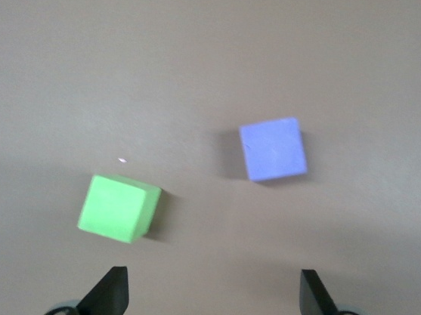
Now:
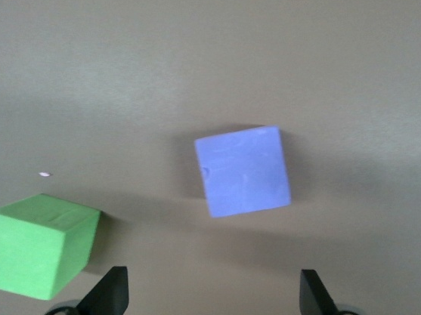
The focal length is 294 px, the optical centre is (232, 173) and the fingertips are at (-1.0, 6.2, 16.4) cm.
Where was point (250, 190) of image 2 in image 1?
[278, 160]
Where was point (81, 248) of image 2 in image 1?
[148, 214]
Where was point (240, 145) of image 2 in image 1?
[271, 130]
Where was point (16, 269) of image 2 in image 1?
[108, 218]
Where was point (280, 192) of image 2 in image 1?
[300, 163]
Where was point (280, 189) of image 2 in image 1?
[300, 161]
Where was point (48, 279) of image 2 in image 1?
[131, 226]
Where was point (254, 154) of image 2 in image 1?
[281, 137]
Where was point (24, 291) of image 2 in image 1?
[112, 235]
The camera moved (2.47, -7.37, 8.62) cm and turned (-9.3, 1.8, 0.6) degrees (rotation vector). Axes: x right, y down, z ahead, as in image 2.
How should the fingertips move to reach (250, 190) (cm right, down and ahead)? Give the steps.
In image 1: (278, 160)
Lens distortion: small
Without the rotation = (278, 160) rotated by (9.3, -1.8, -0.6) degrees = (269, 111)
Parallax in y = 111 - 190 = -79 px
Pixels from centre = 111 - 173 = -62 px
Depth = (focal length * move down - pixels from centre * move ahead) / parallax = (294 * (-7.37) - (-62) * 8.62) / (-79) = (-2166.78 - (-534.44)) / (-79) = -1632.34 / (-79) = 20.7 cm
Right of the camera = (x - centre x) * depth / focal length = (250 - 232) * 20.7 / 294 = 1.3 cm
Down from the camera = (y - centre y) * depth / focal length = (190 - 173) * 20.7 / 294 = 1.2 cm
From the fingertips = (right, down, depth) - fingertips = (1.3, 1.2, 20.7) - (-1.0, 6.2, 16.4) = (2.3, -5.0, 4.3) cm
Would closing now pinch that exact spot? no
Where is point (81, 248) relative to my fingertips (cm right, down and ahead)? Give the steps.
In image 1: (148, 214)
Lens distortion: small
Without the rotation = (148, 214) rotated by (9.3, -1.8, -0.6) degrees = (139, 167)
Parallax in y = 167 - 248 = -81 px
Pixels from centre = 167 - 173 = -6 px
Depth = (focal length * move down - pixels from centre * move ahead) / parallax = (294 * (-7.37) - (-6) * 8.62) / (-81) = (-2166.78 - (-51.72)) / (-81) = -2115.06 / (-81) = 26.1 cm
Right of the camera ~ -13.6 cm
Down from the camera ~ 6.8 cm
From the fingertips = (right, down, depth) - fingertips = (-13.6, 6.8, 26.1) - (-1.0, 6.2, 16.4) = (-12.6, 0.6, 9.7) cm
Would closing now pinch that exact spot? no
